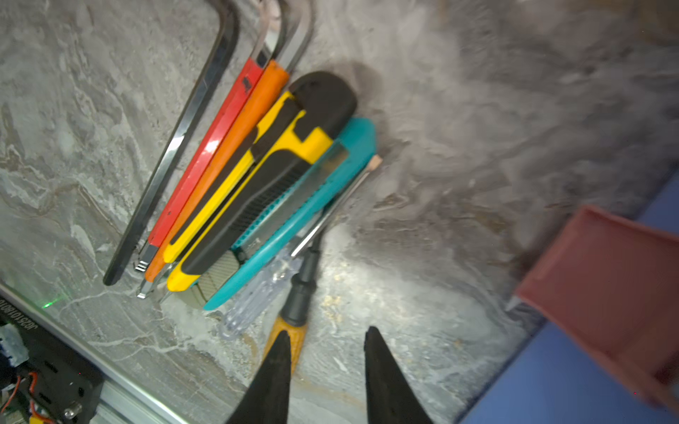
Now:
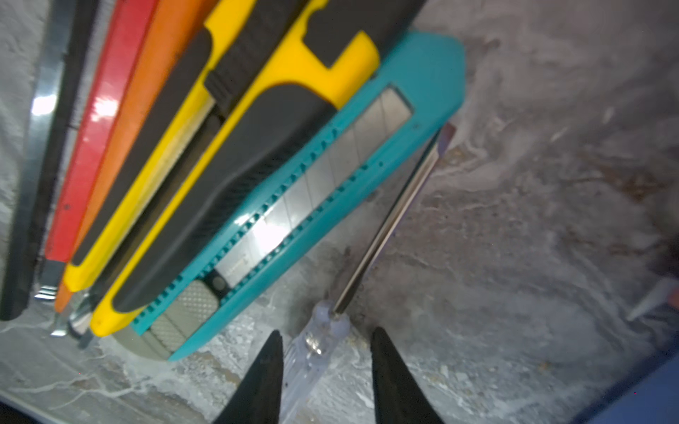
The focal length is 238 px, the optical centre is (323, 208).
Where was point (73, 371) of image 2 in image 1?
[139, 330]
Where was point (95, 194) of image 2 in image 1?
[186, 206]
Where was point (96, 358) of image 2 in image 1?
[157, 320]
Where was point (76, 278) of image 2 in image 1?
[169, 253]
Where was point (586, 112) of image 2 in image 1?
[459, 180]
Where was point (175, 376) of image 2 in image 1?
[209, 338]
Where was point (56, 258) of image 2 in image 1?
[154, 243]
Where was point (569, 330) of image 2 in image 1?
[470, 316]
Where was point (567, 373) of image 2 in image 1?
[474, 349]
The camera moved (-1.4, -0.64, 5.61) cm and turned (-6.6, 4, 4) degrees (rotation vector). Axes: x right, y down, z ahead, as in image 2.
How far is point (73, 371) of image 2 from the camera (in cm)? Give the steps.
In image 1: (139, 330)
Lens distortion: small, but non-square pixels can throw off triangulation
Estimated depth: about 13.4 cm
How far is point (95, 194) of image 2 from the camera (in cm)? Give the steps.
In image 1: (186, 206)
Lens distortion: small
Without the rotation = (186, 206) rotated by (6.6, -4, -4) degrees = (161, 188)
Shift in x = 161 - 95 = 66 px
Pixels from centre = 161 - 323 = -162 px
Depth = (focal length * move right - pixels from centre * move ahead) / shift = (238 * (-1.4) - (-162) * 5.61) / 66 = (-333.2 - (-908.82)) / 66 = 575.62 / 66 = 8.7 cm
